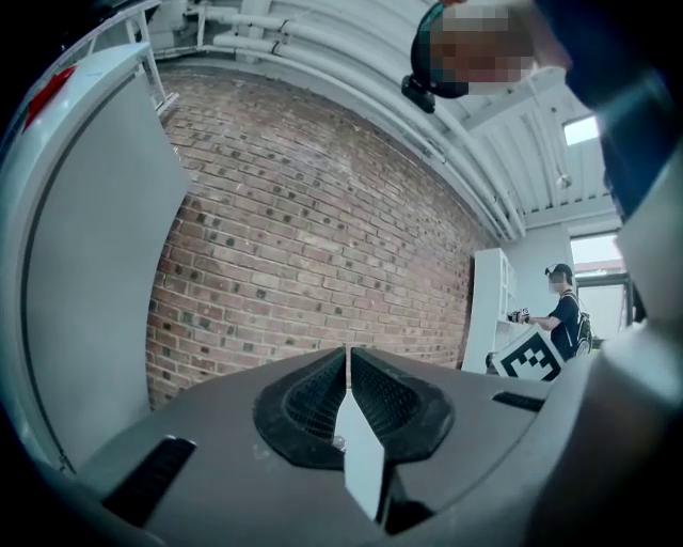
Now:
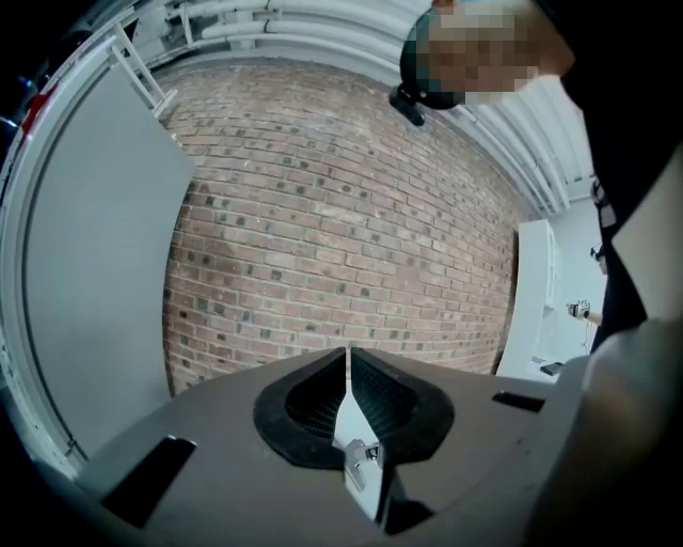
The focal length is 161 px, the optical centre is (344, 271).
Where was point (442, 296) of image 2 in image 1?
[404, 314]
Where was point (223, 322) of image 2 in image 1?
[207, 335]
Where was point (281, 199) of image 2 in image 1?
[269, 225]
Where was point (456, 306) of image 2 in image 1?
[416, 322]
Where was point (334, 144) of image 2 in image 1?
[319, 179]
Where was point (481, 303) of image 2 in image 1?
[439, 320]
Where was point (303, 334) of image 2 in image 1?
[283, 348]
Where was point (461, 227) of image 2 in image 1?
[422, 255]
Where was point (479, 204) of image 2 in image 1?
[439, 235]
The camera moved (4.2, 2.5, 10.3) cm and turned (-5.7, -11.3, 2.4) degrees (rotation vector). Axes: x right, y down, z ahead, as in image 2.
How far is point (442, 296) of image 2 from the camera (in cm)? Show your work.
Match in image 1: (404, 314)
Lens distortion: too large to triangulate
Depth by eye ≈ 75.9 cm
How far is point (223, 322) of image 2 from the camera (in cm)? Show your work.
Match in image 1: (207, 335)
Lens distortion: too large to triangulate
Depth by eye ≈ 51.9 cm
